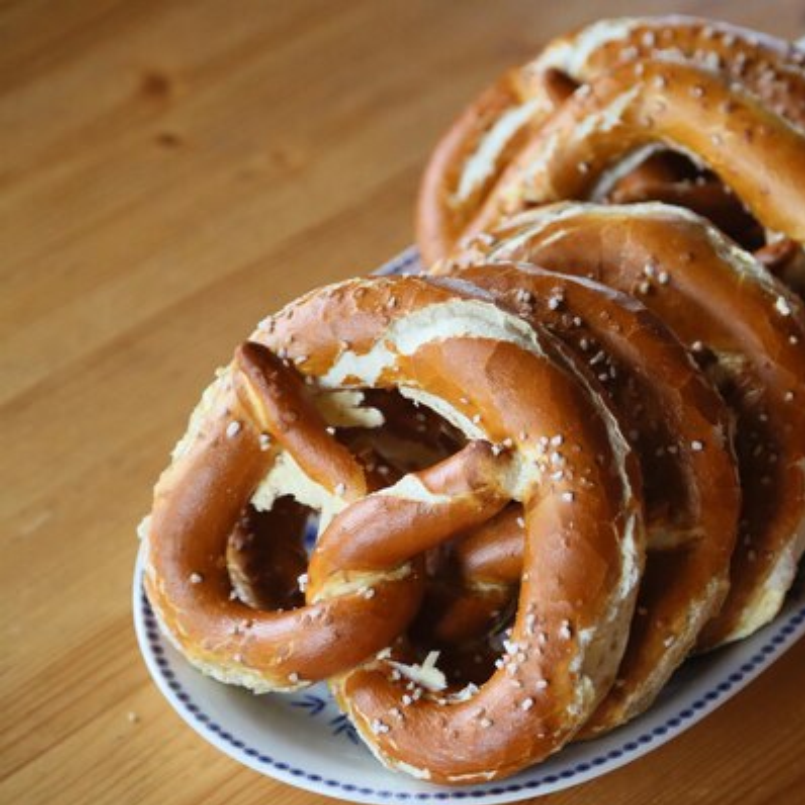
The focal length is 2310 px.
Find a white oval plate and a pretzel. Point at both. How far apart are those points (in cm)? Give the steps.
White oval plate: at (680, 706), depth: about 67.3 cm
Pretzel: at (407, 520), depth: about 63.3 cm
Difference in the image plane: about 9.4 cm
Depth difference = 67.3 - 63.3 = 4.0 cm
Distance = sqrt(difference in the image plane^2 + depth difference^2) = sqrt(9.4^2 + 4.0^2) = 10.2 cm
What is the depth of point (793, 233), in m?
0.717
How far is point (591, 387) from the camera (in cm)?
64.7
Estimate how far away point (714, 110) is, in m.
0.723
